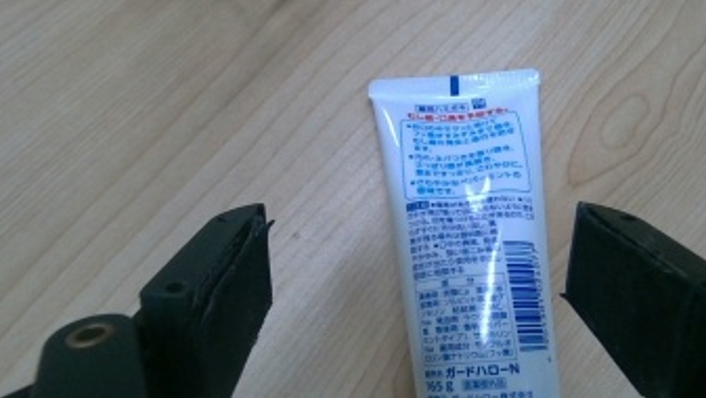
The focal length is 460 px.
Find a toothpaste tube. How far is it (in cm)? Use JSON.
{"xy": [457, 122], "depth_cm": 16.3}
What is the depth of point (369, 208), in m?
0.17
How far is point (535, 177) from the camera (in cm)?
14.9
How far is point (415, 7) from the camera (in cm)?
17.9
